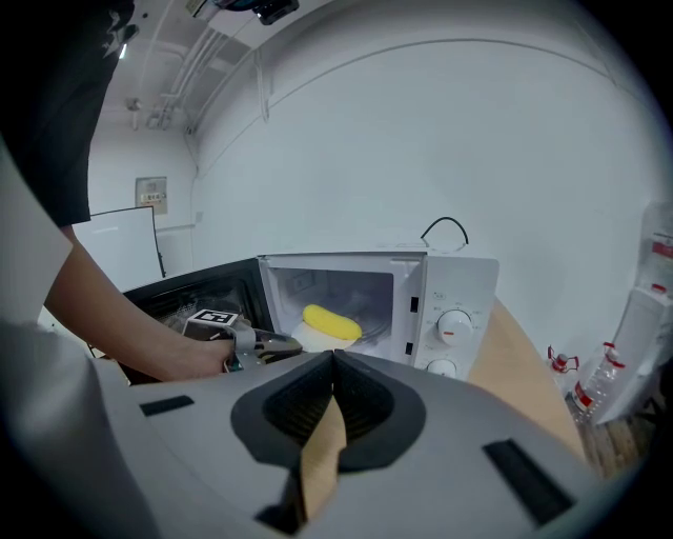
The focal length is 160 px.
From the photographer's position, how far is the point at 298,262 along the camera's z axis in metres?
0.285

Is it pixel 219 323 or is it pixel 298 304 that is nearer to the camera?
pixel 219 323

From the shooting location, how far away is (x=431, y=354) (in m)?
0.167

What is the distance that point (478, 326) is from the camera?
133mm

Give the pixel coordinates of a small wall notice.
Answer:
(151, 191)

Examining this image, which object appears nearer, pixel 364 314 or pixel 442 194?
pixel 364 314

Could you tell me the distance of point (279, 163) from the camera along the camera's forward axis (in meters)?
0.894

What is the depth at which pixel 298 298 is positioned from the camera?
0.455 meters

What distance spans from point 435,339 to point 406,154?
73.6 cm

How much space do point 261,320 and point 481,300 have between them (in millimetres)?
394

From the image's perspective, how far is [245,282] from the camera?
1.002 feet

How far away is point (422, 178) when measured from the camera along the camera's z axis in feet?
1.857

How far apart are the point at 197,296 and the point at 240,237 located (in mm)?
1250

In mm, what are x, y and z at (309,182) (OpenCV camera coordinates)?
(-150, -490, 823)

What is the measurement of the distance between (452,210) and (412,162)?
0.861ft

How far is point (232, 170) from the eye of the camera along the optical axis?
45.50 inches

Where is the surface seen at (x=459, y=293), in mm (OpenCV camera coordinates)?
(128, 25, 140)

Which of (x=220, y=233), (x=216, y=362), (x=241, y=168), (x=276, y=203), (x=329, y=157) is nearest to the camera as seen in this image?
(x=216, y=362)
